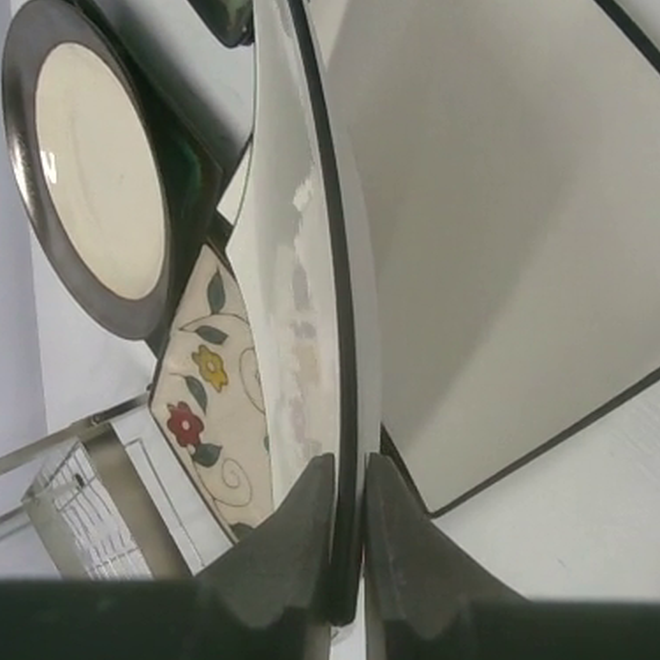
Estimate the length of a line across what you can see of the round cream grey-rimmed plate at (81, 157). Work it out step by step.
Real size ≈ 21.8 cm
Edges: (31, 0), (139, 336)
Size in the image = √((139 − 31)² + (336 − 0)²) = 353 px
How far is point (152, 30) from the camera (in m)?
0.400
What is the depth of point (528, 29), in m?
0.228
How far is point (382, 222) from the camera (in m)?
0.314
